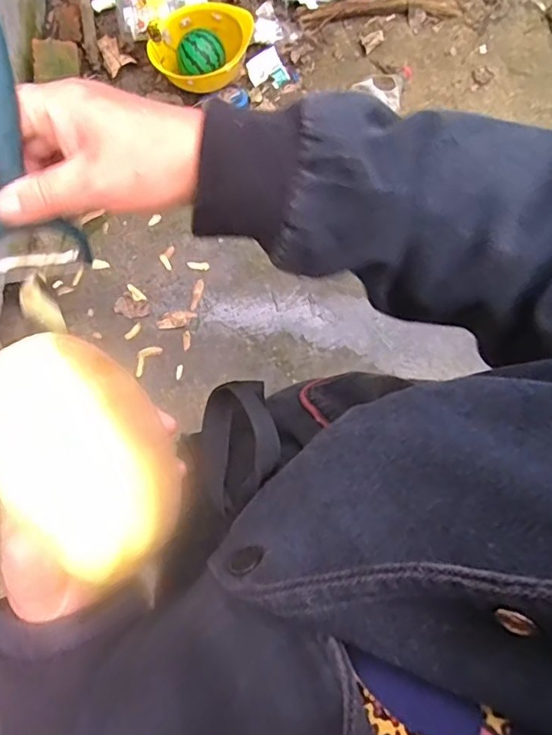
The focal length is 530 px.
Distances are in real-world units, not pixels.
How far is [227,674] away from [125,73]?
4.659 ft

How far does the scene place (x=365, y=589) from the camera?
0.188m

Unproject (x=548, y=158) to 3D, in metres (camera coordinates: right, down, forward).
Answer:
(0.131, -0.104, 0.262)

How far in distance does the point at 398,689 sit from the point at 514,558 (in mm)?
56

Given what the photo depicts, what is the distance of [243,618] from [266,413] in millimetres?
108

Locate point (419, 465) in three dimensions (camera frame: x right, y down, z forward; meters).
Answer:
(0.054, 0.035, 0.222)

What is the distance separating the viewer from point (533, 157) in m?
0.263

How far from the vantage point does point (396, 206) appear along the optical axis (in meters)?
0.243

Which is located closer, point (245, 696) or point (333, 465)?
point (245, 696)

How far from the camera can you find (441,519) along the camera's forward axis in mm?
211

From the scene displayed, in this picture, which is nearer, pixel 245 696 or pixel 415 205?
pixel 245 696

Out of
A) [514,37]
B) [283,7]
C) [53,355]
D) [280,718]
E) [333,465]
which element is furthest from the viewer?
[514,37]

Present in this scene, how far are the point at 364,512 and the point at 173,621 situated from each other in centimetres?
9.5

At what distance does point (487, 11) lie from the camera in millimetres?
1443

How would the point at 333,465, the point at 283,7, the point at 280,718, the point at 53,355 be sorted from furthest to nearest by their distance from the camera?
the point at 283,7
the point at 333,465
the point at 53,355
the point at 280,718

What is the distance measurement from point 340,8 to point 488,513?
1519 mm

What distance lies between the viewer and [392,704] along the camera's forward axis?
19.0cm

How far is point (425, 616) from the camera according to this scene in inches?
7.26

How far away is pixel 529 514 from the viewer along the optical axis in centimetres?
19.3

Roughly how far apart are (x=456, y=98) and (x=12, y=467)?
60.85 inches

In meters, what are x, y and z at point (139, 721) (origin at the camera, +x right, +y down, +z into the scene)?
(-0.051, 0.125, 0.210)

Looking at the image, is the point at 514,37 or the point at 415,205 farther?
the point at 514,37

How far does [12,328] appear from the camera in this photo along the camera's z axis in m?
1.298
